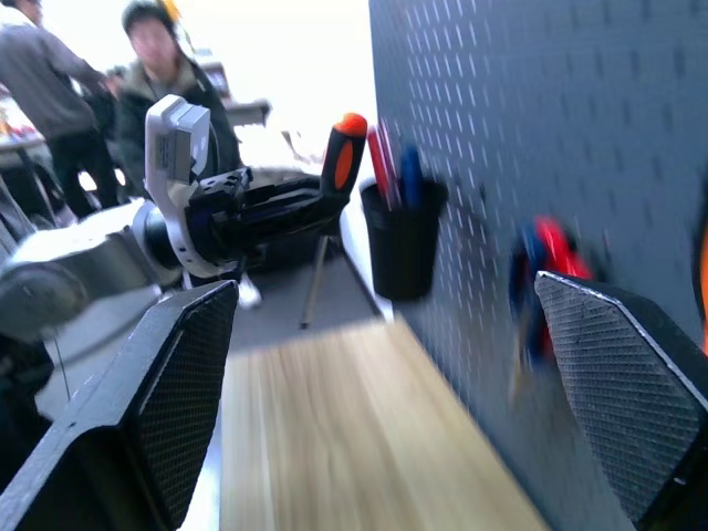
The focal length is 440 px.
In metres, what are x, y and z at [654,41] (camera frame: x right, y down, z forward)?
(0.140, -0.103, 0.199)

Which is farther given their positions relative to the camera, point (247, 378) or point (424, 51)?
point (247, 378)

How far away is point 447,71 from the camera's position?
396 mm

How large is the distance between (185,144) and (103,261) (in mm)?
112

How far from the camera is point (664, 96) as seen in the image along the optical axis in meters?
0.199

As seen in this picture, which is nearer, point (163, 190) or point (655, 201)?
point (655, 201)

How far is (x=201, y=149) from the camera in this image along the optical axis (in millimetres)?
303

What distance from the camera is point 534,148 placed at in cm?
29.3

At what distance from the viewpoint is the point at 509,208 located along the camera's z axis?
0.339m

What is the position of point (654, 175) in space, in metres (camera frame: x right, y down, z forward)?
(0.149, -0.044, 0.211)

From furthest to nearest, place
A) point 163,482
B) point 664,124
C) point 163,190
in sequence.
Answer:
point 163,190 > point 664,124 > point 163,482

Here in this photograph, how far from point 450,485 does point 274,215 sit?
30.9 centimetres

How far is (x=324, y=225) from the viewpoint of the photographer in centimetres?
32.8

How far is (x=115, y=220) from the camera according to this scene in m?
0.328

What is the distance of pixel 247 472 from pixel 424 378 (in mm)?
240

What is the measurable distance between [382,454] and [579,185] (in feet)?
1.096

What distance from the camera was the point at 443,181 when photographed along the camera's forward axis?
0.450 m

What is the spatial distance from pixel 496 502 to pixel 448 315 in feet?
0.679

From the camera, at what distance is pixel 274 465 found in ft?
1.530

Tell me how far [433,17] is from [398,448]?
0.429 metres

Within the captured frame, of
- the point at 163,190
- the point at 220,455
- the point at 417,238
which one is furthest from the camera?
the point at 220,455

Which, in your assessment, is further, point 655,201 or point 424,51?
point 424,51

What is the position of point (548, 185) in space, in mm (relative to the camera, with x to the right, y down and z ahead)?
(131, -53, 286)
